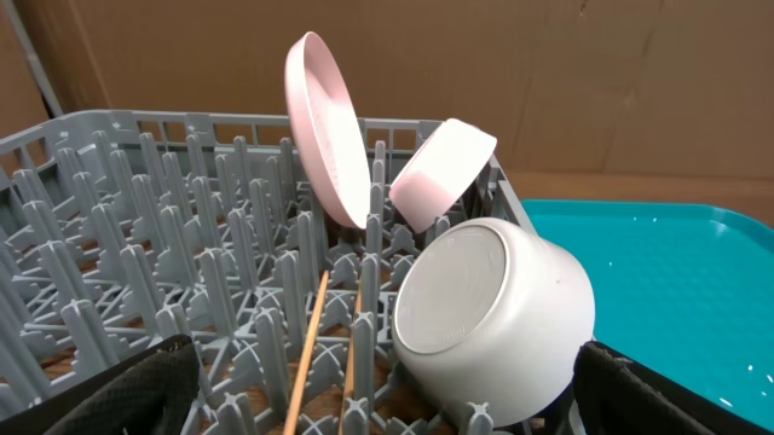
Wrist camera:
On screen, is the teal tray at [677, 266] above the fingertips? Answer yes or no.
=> Yes.
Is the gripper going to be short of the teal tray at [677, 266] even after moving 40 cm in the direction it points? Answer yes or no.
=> no
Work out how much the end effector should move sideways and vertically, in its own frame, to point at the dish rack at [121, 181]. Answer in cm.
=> The alignment correction needed for the dish rack at [121, 181] in the gripper's frame is 29.2 cm left and 8.0 cm down.
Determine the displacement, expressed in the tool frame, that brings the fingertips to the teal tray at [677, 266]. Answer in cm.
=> It's 28.7 cm right, 14.0 cm down and 25.5 cm forward in the gripper's frame.
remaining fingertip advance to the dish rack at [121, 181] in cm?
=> I'd say 33.0 cm.
